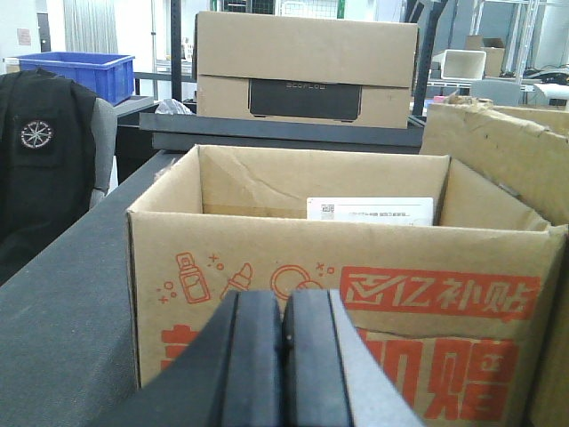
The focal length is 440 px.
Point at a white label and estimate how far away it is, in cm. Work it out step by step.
Location: (369, 211)
Opposite edges: (307, 211), (435, 211)
Span in the image = 435 - 307 = 128 px
Actual span: about 10.1 cm
Depth = focal length * actual span / span in the image = 440 * 10.1 / 128 = 34.7 cm
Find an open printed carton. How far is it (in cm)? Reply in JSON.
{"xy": [356, 258], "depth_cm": 20.6}
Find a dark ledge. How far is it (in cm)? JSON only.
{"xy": [284, 137], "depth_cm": 92.1}
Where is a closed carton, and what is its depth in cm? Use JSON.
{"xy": [307, 53], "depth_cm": 91.1}
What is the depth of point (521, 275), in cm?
20.9
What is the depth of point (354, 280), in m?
0.21
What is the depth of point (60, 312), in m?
0.39
